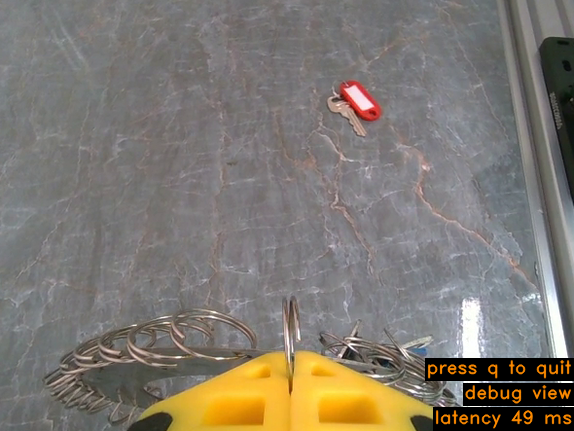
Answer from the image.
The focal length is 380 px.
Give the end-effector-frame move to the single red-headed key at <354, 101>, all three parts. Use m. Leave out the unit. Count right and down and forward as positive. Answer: (0.056, -0.027, 0.286)
